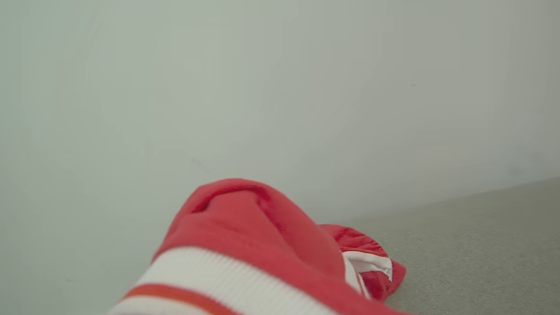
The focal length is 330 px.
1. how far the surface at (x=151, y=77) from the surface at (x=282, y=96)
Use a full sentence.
From the surface at (x=151, y=77) to the surface at (x=282, y=96) it is 28 cm.
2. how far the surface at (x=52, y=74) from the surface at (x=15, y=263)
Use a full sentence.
From the surface at (x=52, y=74) to the surface at (x=15, y=263) it is 44 cm.
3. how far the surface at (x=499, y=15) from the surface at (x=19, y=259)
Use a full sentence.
From the surface at (x=499, y=15) to the surface at (x=19, y=259) it is 124 cm.
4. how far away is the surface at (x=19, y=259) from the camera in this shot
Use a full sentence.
Along the camera's viewing axis, the surface at (x=19, y=259) is 66 cm out.
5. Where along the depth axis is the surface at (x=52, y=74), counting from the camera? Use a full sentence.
The distance from the camera to the surface at (x=52, y=74) is 62 cm.
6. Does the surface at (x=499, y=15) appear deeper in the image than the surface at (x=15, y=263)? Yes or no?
Yes.
